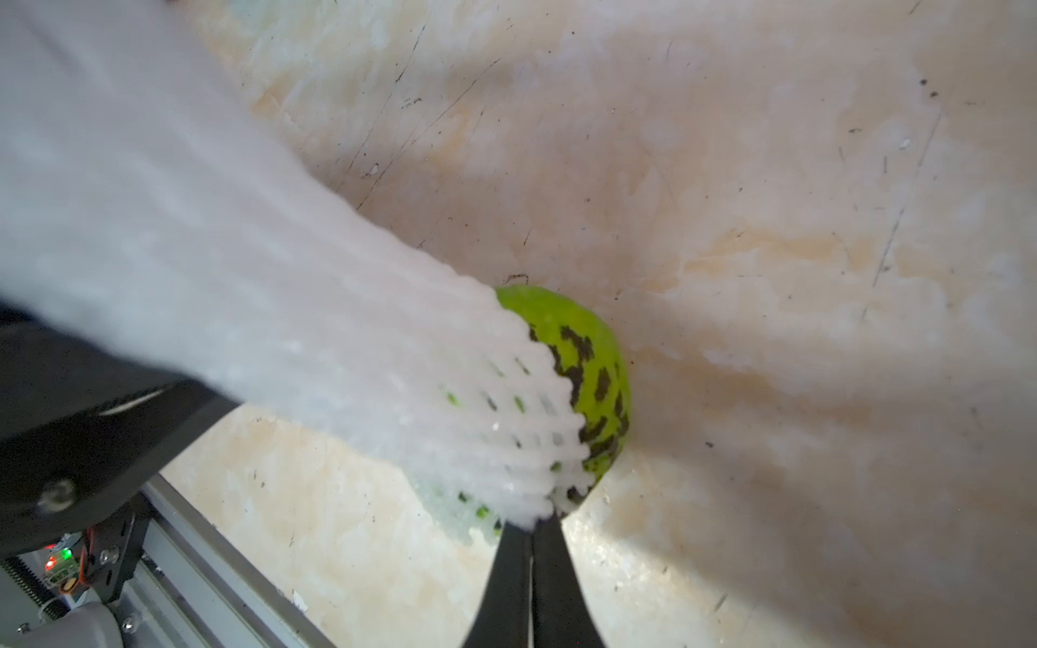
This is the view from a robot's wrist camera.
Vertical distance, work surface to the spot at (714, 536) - 0 mm.
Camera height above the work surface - 159 mm.
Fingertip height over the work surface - 65 mm.
